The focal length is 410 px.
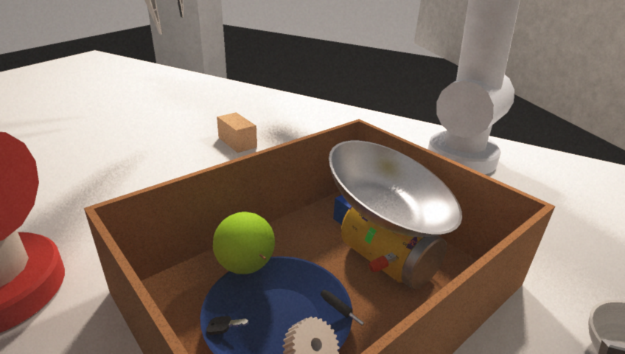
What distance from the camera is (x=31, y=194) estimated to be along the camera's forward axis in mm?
427

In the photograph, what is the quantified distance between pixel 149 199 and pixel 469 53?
1.783 ft

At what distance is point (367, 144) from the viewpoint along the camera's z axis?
52.7cm

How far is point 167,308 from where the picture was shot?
0.452 metres

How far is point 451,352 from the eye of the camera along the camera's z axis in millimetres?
416

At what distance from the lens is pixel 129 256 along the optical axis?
46.1 centimetres

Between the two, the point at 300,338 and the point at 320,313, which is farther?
the point at 320,313

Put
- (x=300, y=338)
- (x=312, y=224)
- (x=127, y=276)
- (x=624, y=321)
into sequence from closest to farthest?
(x=127, y=276)
(x=300, y=338)
(x=624, y=321)
(x=312, y=224)

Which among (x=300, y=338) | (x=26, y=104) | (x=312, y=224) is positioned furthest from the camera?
(x=26, y=104)

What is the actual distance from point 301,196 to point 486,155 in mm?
356

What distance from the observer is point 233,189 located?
521mm

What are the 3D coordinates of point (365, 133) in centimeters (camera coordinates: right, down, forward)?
(8.2, -6.7, 62.9)

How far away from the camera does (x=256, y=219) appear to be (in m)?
0.451

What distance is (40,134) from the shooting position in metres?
0.817

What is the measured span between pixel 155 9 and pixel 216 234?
1.608 feet

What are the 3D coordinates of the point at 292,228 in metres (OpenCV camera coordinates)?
(-0.029, 0.074, 0.582)

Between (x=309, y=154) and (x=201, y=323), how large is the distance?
10.86 inches

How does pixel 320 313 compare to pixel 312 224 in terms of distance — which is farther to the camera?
pixel 312 224

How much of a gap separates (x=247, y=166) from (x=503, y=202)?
0.317 meters

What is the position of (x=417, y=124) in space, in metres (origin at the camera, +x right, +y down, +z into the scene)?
(0.242, -0.121, 0.935)

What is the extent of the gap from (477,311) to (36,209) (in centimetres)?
61.4

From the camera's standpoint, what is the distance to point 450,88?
696 millimetres
